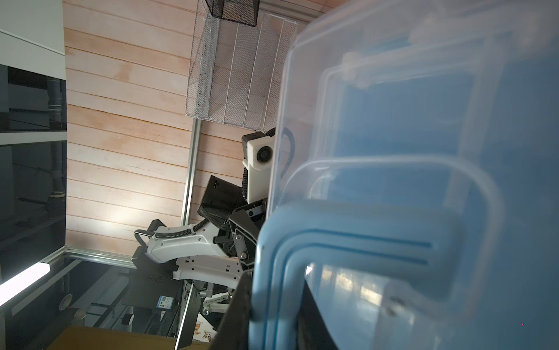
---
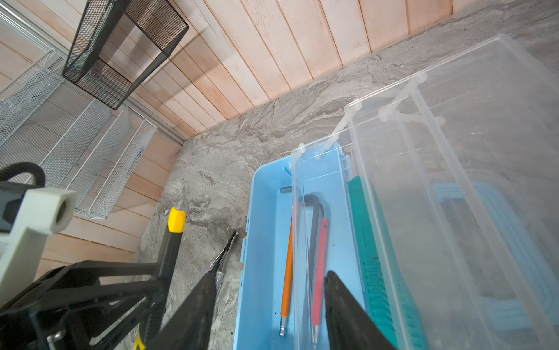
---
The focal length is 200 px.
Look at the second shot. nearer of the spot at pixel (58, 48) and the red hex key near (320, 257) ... red hex key near (320, 257)
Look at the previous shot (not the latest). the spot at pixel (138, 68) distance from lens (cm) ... 71.1
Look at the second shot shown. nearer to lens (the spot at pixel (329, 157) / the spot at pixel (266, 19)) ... spot at pixel (329, 157)
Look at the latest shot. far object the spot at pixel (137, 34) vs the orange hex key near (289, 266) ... spot at pixel (137, 34)
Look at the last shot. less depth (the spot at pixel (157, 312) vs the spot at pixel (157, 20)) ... spot at pixel (157, 312)
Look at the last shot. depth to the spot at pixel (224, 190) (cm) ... 50.7
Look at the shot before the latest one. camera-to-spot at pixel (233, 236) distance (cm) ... 22.4
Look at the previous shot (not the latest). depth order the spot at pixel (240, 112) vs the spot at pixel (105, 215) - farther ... spot at pixel (105, 215)
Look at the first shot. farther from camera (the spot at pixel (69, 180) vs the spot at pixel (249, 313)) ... spot at pixel (69, 180)
